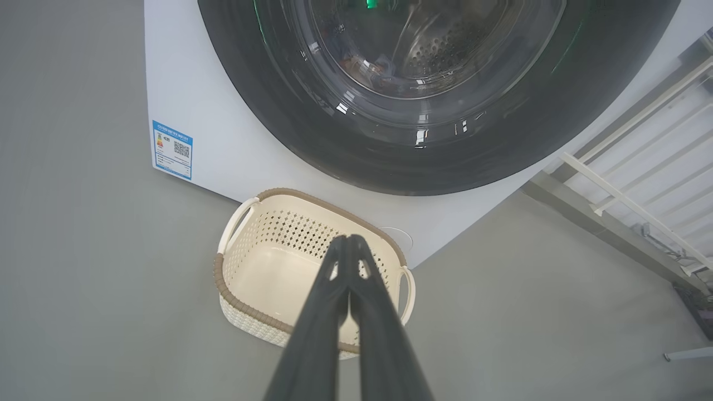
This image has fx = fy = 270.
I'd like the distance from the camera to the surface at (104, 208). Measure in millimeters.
Its depth is about 432 millimeters.
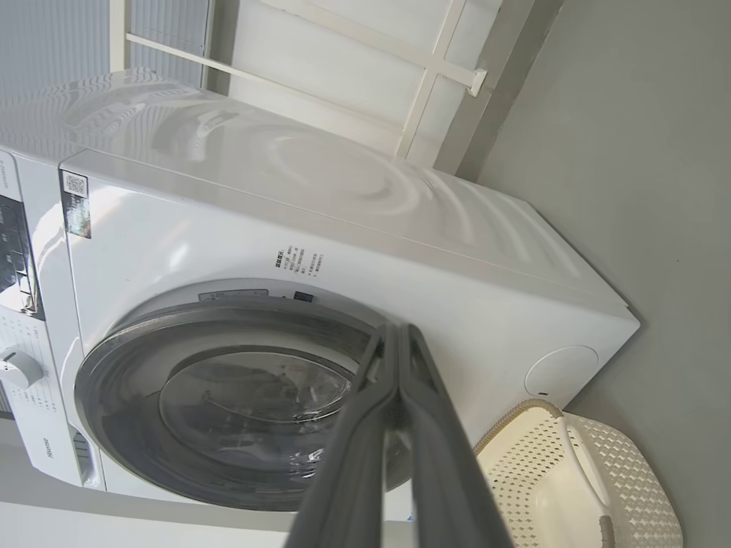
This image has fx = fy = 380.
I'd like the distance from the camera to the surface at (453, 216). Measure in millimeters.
Its depth is about 534 millimeters.
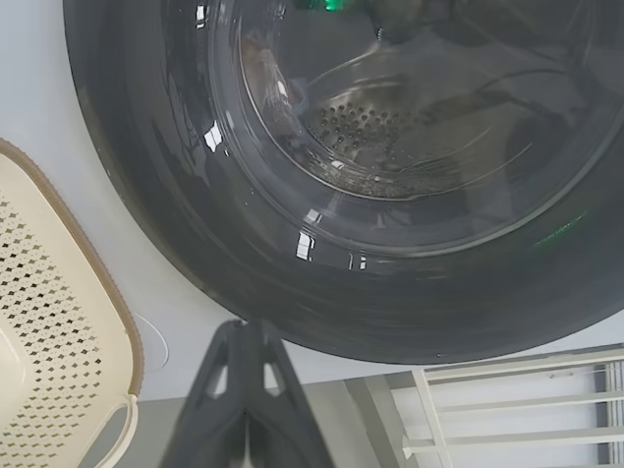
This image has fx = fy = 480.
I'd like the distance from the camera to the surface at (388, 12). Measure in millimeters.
Its depth is about 349 millimeters.
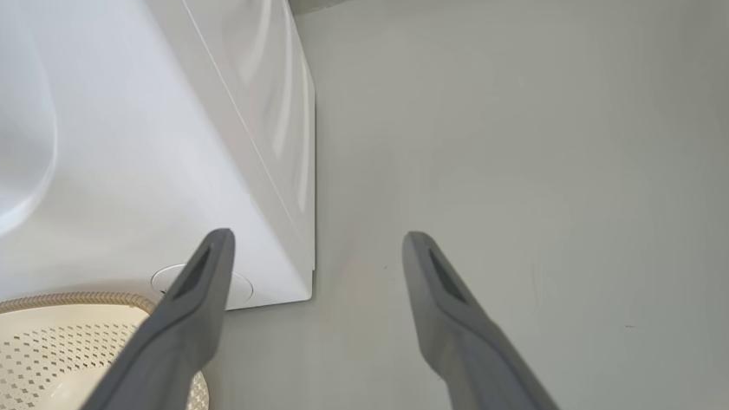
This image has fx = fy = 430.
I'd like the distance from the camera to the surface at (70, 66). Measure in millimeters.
Its depth is about 225 millimeters.
